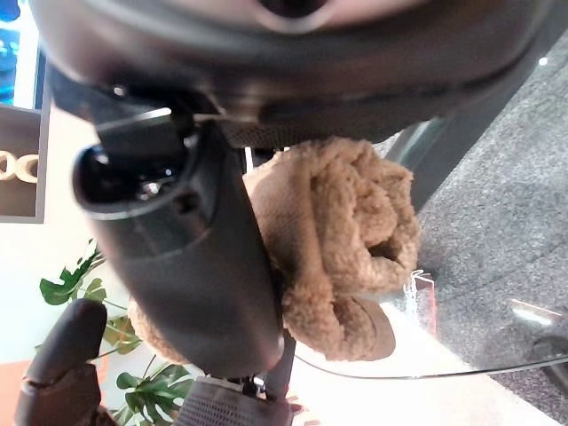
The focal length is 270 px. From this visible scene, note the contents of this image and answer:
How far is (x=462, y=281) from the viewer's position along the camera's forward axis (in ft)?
1.723

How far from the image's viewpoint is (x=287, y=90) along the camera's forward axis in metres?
0.050

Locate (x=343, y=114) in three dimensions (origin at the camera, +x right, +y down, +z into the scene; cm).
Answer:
(1.3, -2.4, 6.0)

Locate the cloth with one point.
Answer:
[337,232]

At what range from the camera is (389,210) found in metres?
0.071

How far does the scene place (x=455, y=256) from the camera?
54.1cm

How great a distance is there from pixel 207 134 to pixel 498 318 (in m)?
0.607

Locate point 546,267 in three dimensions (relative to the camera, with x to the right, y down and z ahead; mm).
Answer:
(421, 75, 428)

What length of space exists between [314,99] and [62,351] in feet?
0.534

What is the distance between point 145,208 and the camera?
4.9 centimetres

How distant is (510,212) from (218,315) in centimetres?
58.2

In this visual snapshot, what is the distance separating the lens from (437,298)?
56.6 cm

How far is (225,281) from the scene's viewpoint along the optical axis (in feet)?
0.209

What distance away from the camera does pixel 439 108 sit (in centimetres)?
5.8

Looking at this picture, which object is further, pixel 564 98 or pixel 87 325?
pixel 564 98

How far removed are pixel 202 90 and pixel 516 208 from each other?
59.2 centimetres

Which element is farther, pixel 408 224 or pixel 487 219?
pixel 487 219
